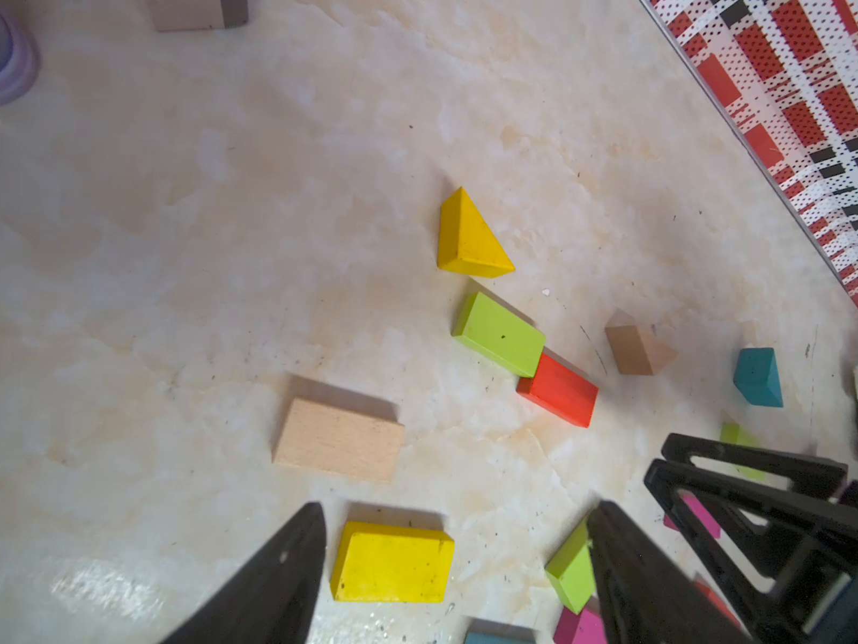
What depth would a depth sensor at the camera report for the yellow brick at <392, 562>? A rough figure will do. Tell me briefly.
=> 0.19m or so.
what in-plane offset gets the end effector aligned with the yellow brick at <392, 562> in the wrist cam view
A rough figure will do. Tell me briefly.
=> Roughly 0.03m to the left and 0.10m down.
